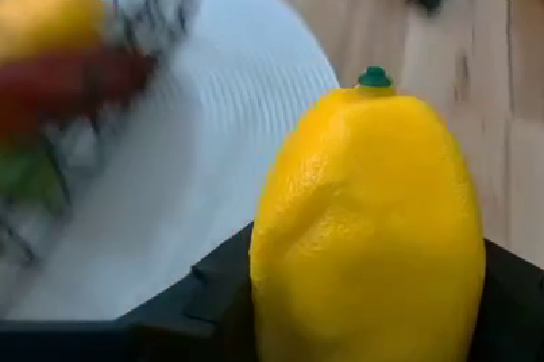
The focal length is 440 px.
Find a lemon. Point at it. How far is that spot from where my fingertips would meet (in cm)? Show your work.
Where the fingertips would meet: pixel (361, 238), depth ≈ 11.0 cm
Lemon: pixel (367, 251), depth ≈ 7.1 cm
Forward = object depth - fingertip depth = 7.1 - 11.0 = -3.9 cm
Right of the fingertips ≈ -0.3 cm
Down from the fingertips ≈ -0.5 cm
Straight-line distance = sqrt(forward^2 + right^2 + down^2) = sqrt((-3.9)^2 + (-0.3)^2 + (-0.5)^2) = 3.9 cm
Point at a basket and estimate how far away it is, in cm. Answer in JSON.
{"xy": [50, 76], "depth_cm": 21.9}
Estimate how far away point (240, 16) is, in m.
0.323
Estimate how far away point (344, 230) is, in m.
0.071
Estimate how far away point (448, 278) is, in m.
0.072
